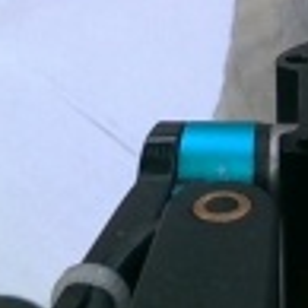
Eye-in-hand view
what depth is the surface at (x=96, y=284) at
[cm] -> 7.4
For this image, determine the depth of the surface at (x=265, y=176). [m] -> 0.084
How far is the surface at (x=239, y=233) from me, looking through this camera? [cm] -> 6.8
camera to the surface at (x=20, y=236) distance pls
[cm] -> 27.7
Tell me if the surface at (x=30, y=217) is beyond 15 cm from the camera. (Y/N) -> Y
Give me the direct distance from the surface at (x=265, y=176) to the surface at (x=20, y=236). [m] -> 0.204
